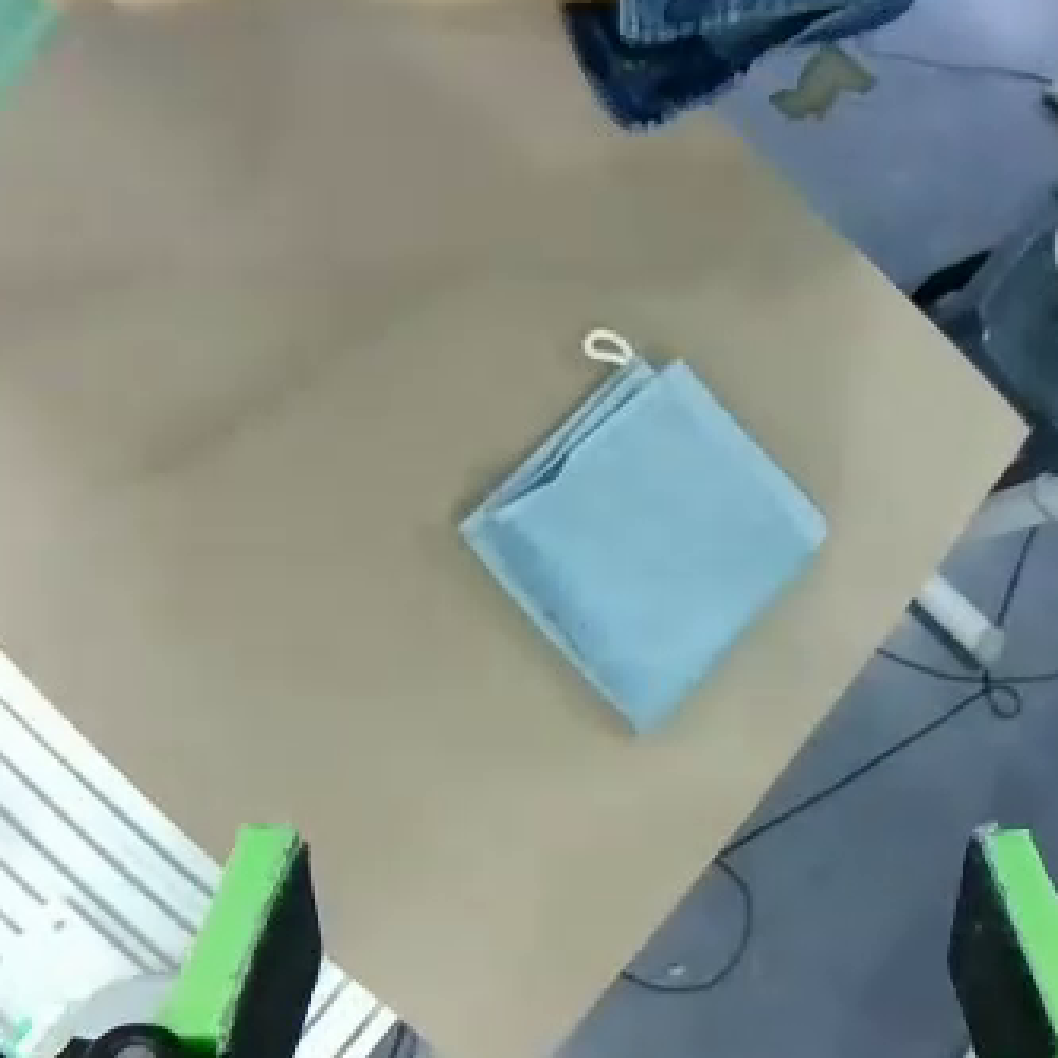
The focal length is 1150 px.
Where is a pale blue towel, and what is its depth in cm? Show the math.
Position in the image: (646, 538)
Edge pixels: (546, 637), (749, 440)
Apparent size = √((749 − 546)² + (637 − 440)²) = 283 px
True size ≈ 18.3 cm
Depth = focal length × true size / apparent size = 1150 × 18.3 / 283 = 74.4 cm
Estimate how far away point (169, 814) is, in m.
0.621
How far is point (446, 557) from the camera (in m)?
0.695
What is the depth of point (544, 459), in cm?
71.4
